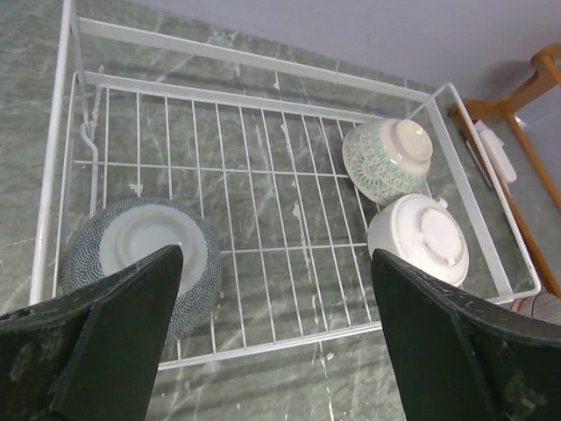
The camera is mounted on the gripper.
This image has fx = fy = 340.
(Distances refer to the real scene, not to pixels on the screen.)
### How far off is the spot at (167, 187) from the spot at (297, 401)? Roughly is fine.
approximately 245 millimetres

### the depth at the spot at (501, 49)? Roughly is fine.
approximately 599 millimetres

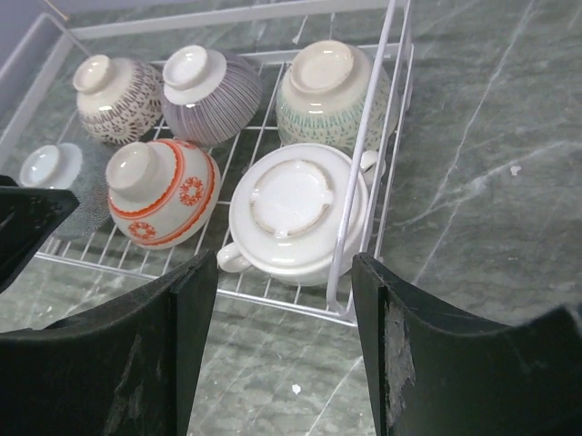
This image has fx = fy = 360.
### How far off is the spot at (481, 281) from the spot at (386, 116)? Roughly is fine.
approximately 154 millimetres

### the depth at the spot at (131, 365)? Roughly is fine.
approximately 75 millimetres

